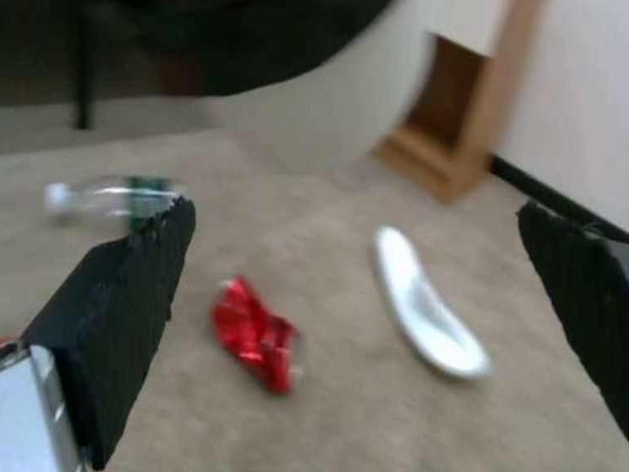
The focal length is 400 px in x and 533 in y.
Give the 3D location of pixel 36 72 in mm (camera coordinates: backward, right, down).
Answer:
(-756, -524, -233)

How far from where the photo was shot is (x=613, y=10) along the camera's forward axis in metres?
0.99

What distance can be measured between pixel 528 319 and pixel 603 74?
2.148 ft

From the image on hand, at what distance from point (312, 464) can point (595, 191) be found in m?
1.05

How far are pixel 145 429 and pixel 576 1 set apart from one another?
4.076ft

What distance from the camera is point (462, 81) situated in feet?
3.63

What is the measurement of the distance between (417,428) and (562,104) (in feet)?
3.12

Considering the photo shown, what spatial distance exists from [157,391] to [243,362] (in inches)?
3.83

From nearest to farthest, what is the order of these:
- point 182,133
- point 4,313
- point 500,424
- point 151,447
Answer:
1. point 151,447
2. point 4,313
3. point 500,424
4. point 182,133

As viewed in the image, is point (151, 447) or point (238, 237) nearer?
point (151, 447)

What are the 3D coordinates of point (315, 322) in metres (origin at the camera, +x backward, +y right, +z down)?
(-0.563, 0.002, 0.090)

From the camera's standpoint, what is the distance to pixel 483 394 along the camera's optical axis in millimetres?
552

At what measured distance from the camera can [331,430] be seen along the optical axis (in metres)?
0.45

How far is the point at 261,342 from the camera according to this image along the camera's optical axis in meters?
0.47

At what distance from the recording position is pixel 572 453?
51.8 cm

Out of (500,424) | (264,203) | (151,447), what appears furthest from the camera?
(264,203)

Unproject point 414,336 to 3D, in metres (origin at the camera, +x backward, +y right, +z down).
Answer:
(-0.563, 0.141, 0.106)

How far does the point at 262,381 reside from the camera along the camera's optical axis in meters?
0.47

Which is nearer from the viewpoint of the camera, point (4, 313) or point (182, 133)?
point (4, 313)

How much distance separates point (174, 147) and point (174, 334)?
1.377 feet

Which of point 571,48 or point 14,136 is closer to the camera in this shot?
point 14,136

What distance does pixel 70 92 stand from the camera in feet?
2.68

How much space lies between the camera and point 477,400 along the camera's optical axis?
541mm
